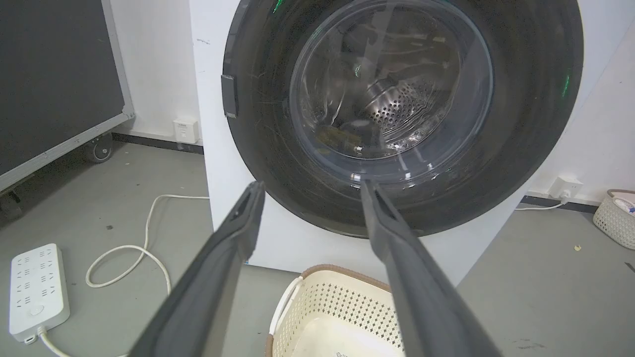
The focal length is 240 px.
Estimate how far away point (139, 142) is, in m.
1.148
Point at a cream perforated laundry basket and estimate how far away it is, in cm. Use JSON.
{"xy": [334, 320], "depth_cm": 55.6}
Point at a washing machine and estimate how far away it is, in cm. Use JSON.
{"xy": [409, 93], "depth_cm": 40.1}
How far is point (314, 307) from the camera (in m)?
0.552
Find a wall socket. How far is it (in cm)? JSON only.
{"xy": [565, 184], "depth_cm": 99.3}
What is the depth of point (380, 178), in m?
0.459
